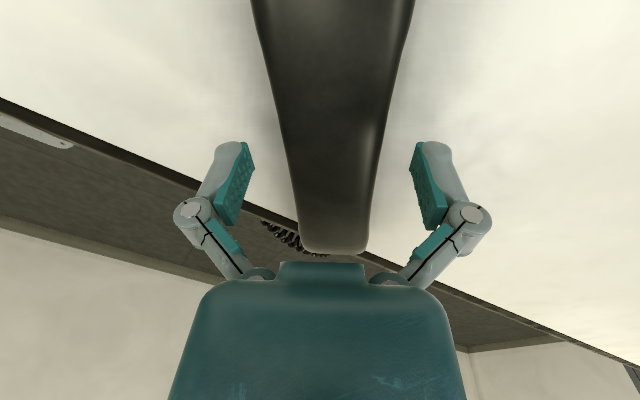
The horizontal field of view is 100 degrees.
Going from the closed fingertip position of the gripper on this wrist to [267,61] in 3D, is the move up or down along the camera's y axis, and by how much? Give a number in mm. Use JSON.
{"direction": "up", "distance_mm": 23}

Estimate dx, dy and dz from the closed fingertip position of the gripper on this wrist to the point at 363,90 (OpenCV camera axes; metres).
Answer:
(0.009, -0.015, -0.032)

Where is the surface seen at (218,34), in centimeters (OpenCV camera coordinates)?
(-4.1, -6.7, 10.9)

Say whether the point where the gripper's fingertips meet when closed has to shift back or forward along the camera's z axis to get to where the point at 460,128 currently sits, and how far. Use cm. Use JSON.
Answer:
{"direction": "forward", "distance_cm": 1.8}

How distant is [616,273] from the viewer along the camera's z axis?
24.5 cm

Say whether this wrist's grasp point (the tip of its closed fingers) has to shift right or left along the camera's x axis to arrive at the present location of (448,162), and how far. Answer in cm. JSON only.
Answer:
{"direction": "right", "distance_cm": 4.4}

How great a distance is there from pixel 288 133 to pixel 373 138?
3.2cm

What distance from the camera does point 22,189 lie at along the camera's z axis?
144.6 centimetres

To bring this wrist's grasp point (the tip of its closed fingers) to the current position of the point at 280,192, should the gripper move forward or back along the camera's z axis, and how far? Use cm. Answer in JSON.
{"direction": "forward", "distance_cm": 6.6}

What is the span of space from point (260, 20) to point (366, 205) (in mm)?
87

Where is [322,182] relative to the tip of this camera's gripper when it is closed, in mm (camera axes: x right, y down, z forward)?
(-3, 12, 1)

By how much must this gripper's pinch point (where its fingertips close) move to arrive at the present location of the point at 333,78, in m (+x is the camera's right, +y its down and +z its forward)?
(0.000, -0.018, -0.035)

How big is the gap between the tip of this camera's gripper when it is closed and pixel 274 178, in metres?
0.065

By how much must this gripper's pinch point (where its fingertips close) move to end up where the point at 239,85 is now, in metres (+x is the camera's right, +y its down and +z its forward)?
(-0.042, -0.033, 0.007)

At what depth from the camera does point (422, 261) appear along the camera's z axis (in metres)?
0.078

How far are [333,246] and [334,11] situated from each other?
0.129m

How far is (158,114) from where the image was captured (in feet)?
0.462

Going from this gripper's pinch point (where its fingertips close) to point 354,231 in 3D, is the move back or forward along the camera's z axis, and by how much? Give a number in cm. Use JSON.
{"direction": "forward", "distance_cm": 3.4}

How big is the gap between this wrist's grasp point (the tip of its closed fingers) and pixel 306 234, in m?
0.061

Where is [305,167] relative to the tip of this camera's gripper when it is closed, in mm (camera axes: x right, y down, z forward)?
(-11, 7, -5)
